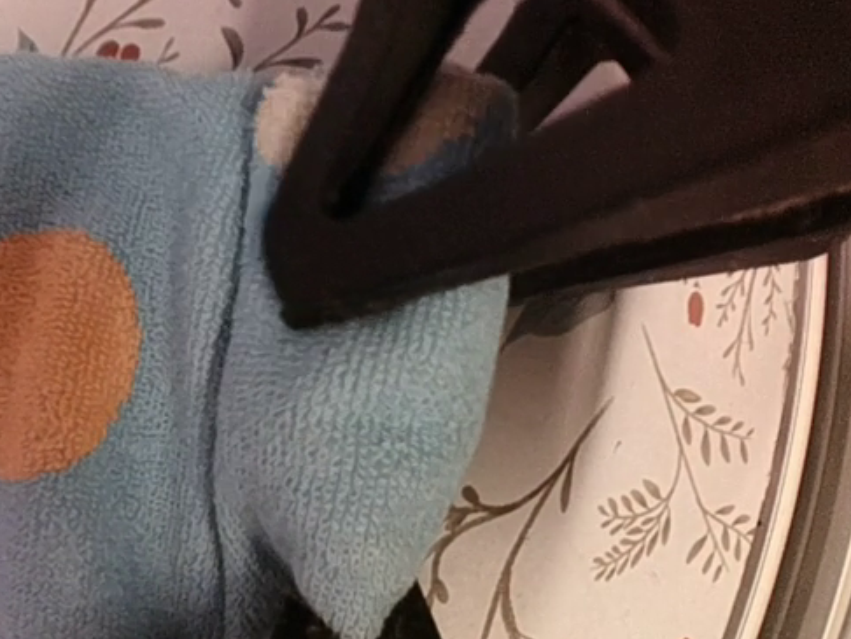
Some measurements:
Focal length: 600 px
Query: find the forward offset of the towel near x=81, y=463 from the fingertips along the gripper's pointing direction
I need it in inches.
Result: 0.2 in
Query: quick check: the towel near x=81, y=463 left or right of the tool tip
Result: left
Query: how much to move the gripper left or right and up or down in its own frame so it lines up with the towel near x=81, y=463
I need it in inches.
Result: left by 1.8 in, up by 0.9 in
